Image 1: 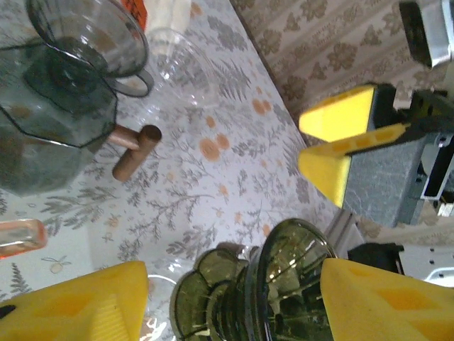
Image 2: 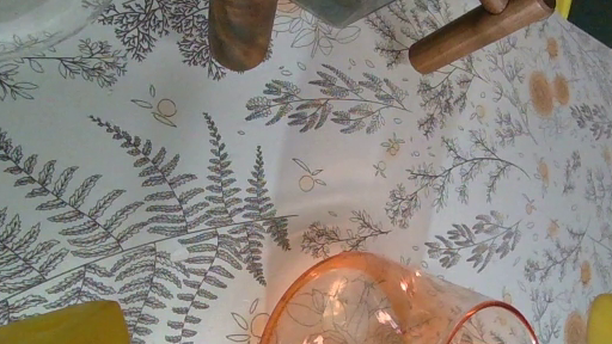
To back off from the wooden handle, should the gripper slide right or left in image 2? Left
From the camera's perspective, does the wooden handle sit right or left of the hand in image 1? Left
